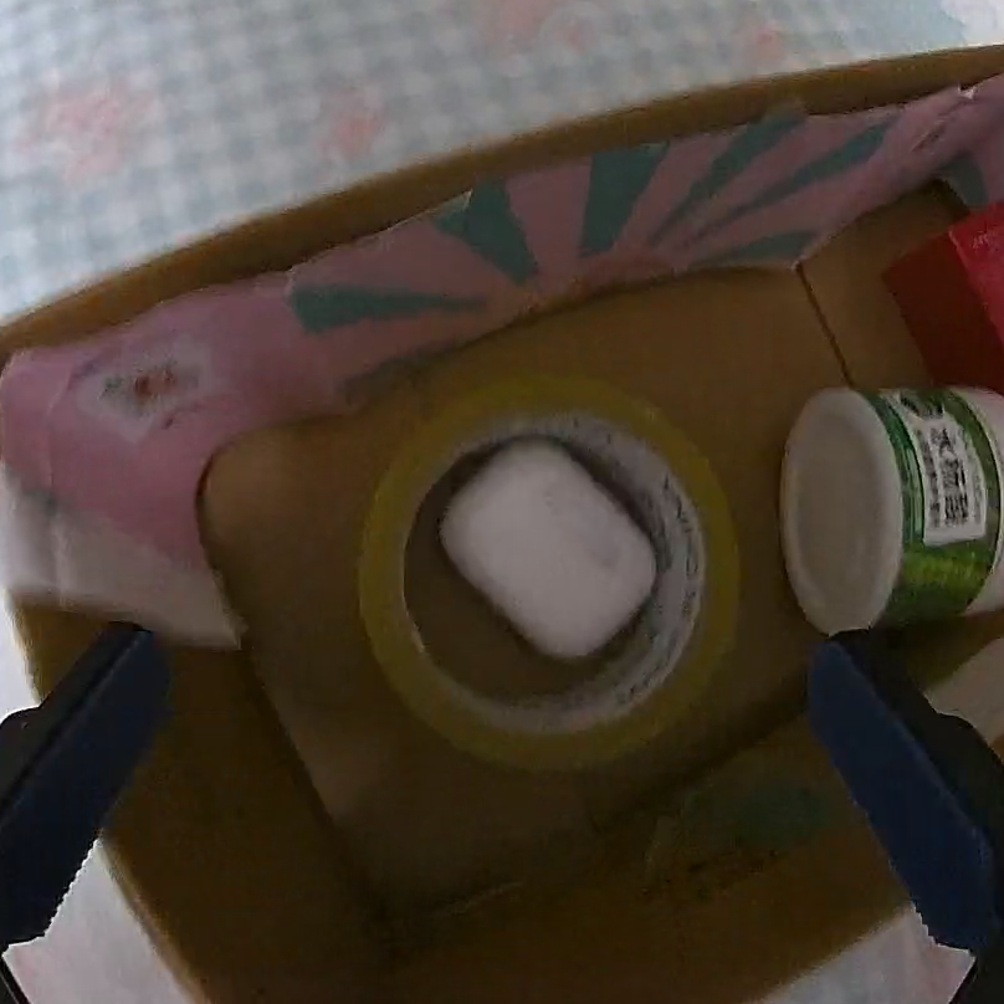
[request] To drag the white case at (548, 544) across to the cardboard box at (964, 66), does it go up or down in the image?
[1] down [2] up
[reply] [2] up
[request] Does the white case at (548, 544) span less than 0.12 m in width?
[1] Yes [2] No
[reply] [1] Yes
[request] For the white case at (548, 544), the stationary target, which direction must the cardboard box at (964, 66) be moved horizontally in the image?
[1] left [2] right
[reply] [1] left
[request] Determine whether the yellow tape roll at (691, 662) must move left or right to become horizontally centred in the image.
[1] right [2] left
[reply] [2] left
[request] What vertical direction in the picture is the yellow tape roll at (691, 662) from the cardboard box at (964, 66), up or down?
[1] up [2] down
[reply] [2] down
